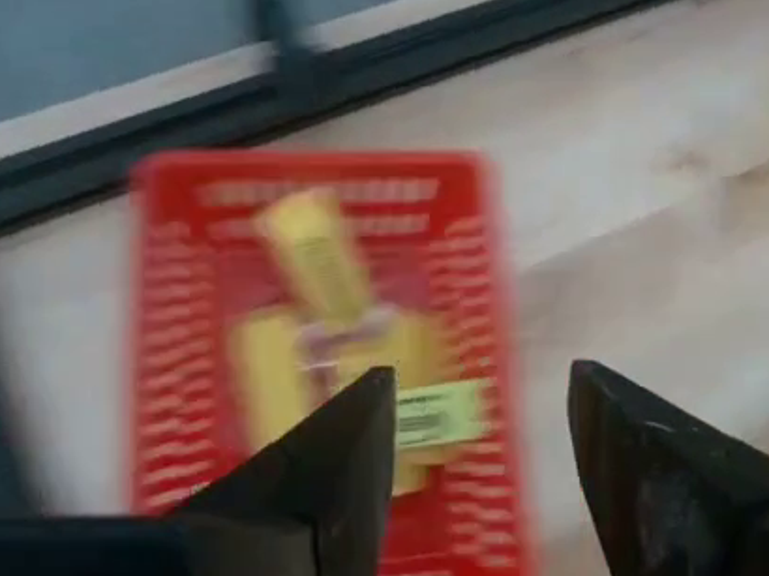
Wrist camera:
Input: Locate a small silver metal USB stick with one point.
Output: Not in view
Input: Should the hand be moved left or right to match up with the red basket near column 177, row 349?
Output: Left
